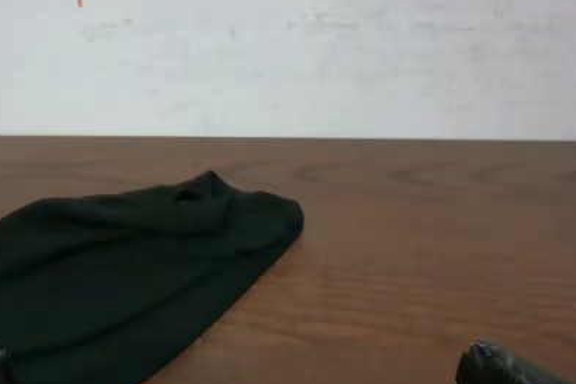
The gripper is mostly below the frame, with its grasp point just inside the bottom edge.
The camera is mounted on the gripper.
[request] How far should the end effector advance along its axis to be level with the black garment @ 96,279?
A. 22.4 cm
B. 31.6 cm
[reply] A.
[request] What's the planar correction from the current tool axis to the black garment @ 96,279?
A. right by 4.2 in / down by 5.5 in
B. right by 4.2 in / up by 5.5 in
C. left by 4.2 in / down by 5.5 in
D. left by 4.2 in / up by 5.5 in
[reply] C.
